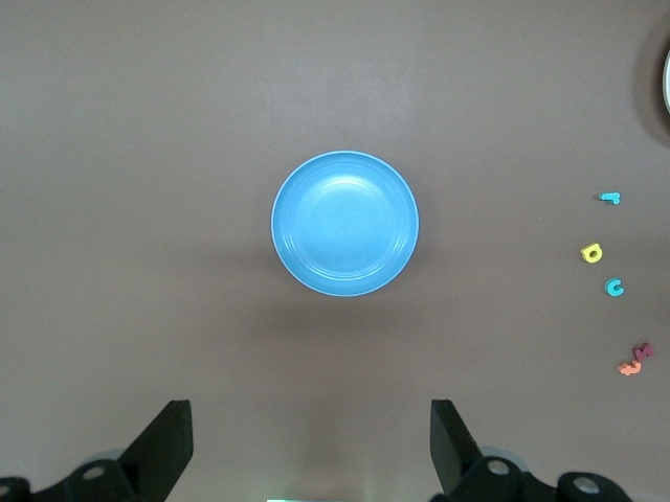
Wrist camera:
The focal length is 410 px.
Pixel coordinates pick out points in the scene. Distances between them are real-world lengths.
[INFO] Euclidean pixel column 400, row 249–pixel column 225, row 338: 11 inches
[INFO] pixel column 83, row 119 camera depth: 21 inches
[INFO] pixel column 30, row 314 depth value: 23 inches
[INFO] pixel column 134, row 272 camera range: 23 inches
[INFO] depth reading for pixel column 129, row 417: 25 inches
[INFO] pixel column 400, row 249 z distance from camera: 22 inches
